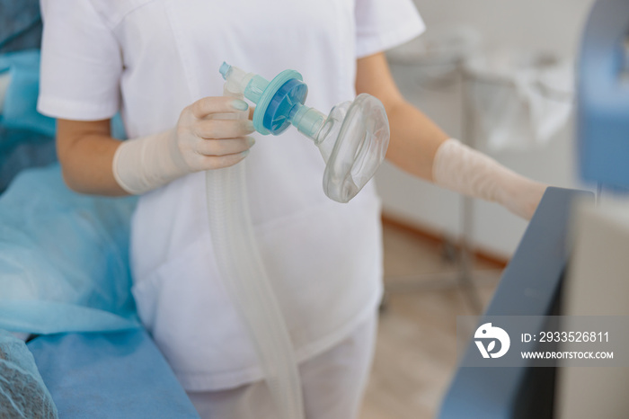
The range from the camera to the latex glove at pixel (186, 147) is 1.01 m.
